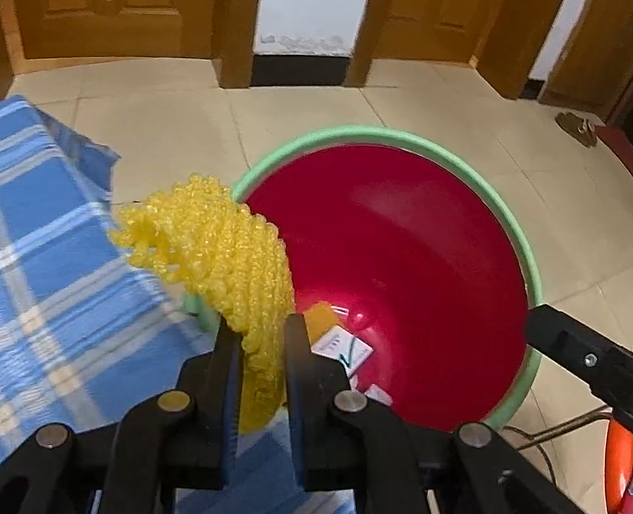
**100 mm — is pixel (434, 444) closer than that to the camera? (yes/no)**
Yes

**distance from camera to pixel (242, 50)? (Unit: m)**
1.12 m

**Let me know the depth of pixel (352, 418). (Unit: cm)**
8 cm

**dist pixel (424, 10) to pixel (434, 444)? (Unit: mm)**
1812 mm

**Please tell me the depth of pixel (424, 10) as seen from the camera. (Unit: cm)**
145 cm

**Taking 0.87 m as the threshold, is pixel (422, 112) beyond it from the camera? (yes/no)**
Yes

